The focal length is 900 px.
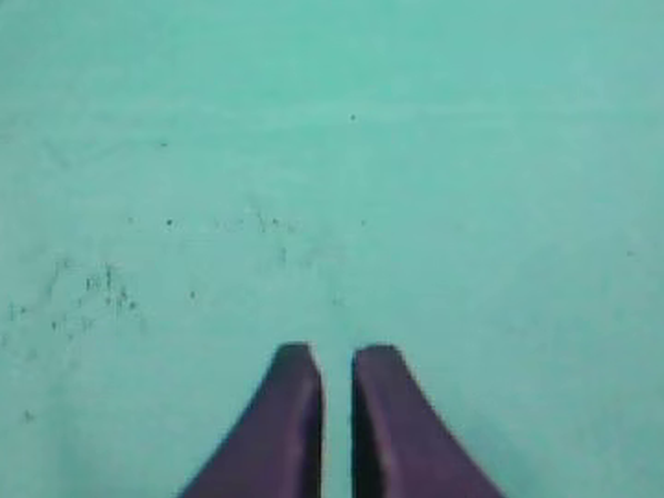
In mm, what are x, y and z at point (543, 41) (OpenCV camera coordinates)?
(99, -97, 417)

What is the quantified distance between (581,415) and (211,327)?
5.04 inches

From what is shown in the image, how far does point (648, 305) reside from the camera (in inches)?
11.85

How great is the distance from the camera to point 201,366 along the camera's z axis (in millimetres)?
313

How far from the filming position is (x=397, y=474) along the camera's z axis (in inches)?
3.40

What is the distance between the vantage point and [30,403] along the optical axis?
31.3 cm

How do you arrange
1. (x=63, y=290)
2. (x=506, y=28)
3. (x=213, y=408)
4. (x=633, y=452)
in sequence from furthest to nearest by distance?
(x=506, y=28) → (x=63, y=290) → (x=213, y=408) → (x=633, y=452)

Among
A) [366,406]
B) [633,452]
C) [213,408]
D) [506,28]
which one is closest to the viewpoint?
[366,406]

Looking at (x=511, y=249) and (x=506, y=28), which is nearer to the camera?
(x=511, y=249)

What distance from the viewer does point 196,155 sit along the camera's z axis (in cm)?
39.7

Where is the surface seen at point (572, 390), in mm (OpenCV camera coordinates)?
(73, 42, 283)

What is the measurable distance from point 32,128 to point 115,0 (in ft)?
0.40

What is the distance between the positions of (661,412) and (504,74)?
18.2 cm

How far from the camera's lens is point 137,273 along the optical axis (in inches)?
13.76

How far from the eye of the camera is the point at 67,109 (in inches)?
17.28

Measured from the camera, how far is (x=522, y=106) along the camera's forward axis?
1.264ft

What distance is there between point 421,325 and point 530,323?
0.04 metres

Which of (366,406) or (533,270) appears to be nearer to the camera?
(366,406)

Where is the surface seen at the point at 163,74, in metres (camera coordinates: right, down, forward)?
(-0.085, -0.087, 0.449)

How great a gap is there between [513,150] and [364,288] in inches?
3.61

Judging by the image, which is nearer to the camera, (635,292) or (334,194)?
(635,292)

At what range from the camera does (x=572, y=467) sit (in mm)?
266

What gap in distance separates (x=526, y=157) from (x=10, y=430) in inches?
8.39
